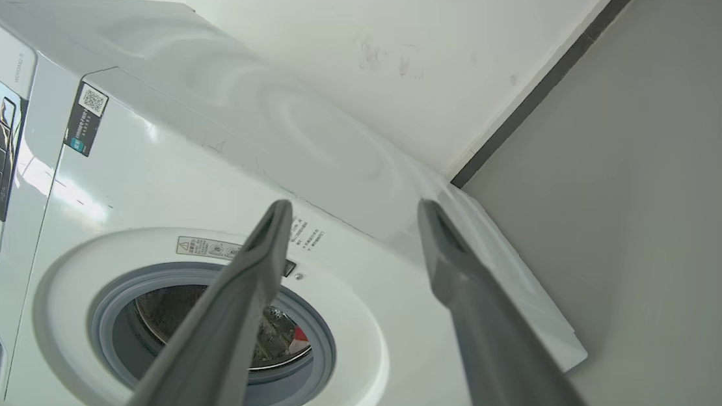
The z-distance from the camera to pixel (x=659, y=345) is 0.429 meters.
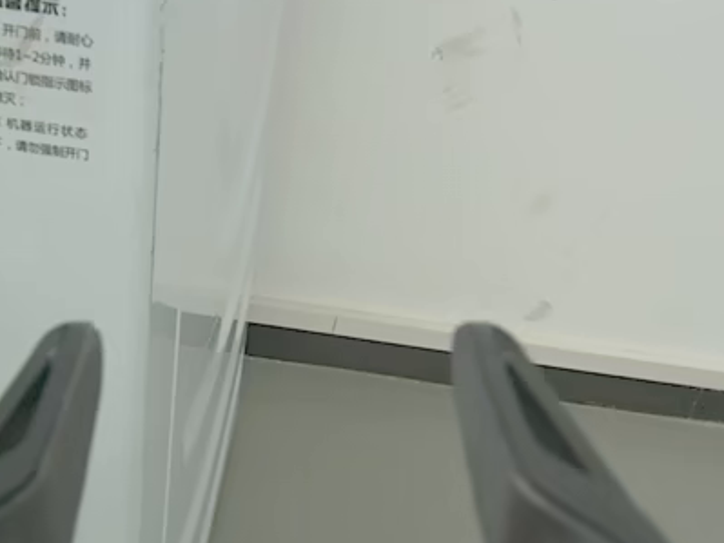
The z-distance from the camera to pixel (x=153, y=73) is 0.251 meters.
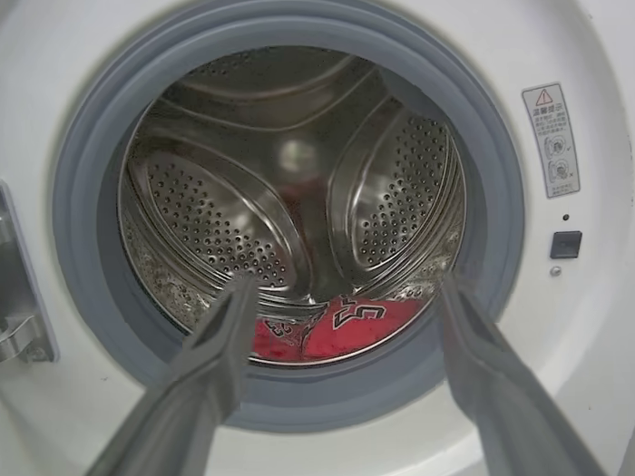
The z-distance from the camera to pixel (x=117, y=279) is 0.362 meters.
